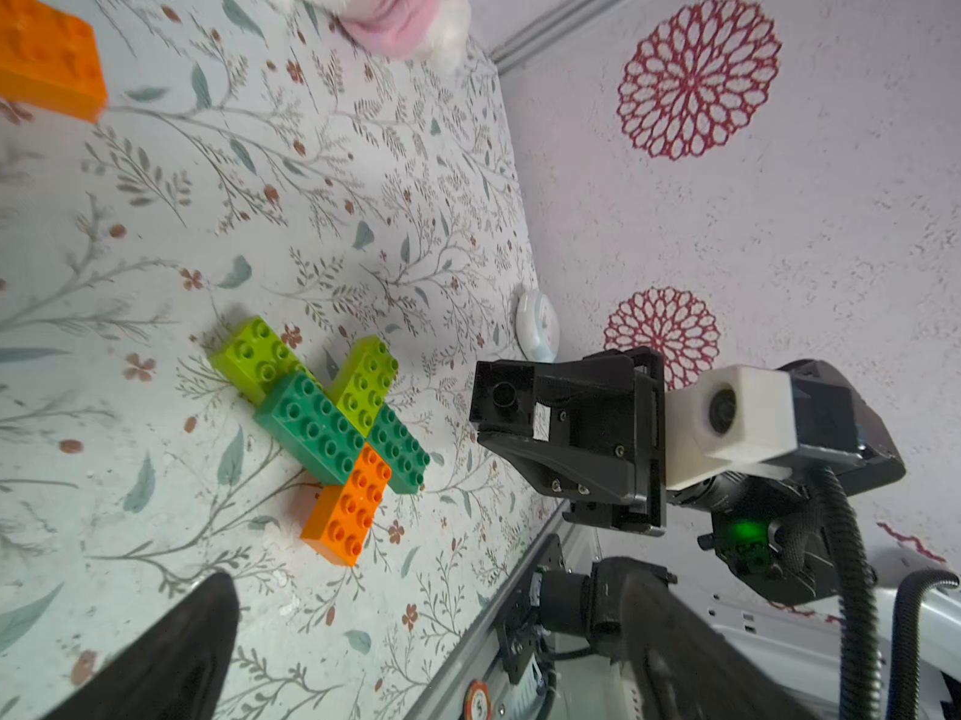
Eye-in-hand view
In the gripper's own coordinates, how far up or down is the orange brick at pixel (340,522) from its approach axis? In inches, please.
Down: 4.1 inches
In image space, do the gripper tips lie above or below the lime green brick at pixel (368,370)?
Below
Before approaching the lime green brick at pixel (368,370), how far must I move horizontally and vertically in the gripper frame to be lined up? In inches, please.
Left: 1.8 inches, down: 1.8 inches
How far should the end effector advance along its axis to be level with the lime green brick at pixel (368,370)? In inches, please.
7.4 inches
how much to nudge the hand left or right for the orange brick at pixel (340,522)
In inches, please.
Left: 2.2 inches
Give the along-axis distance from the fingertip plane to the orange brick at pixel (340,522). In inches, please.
4.5 inches
